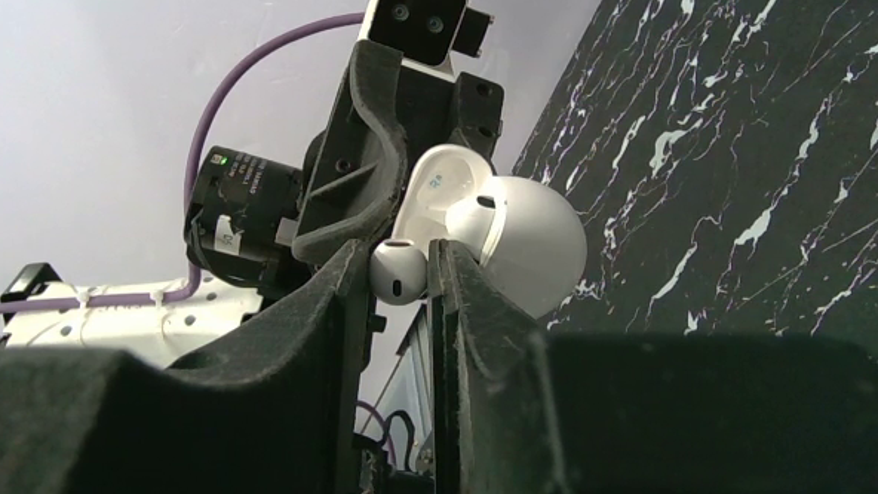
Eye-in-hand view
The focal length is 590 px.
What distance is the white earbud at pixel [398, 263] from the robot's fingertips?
around 0.8 cm
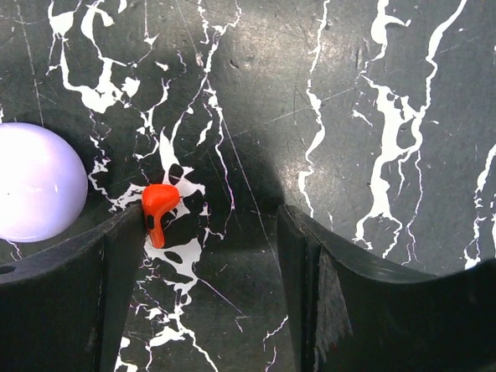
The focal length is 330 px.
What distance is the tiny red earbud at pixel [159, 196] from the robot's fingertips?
around 2.4 cm
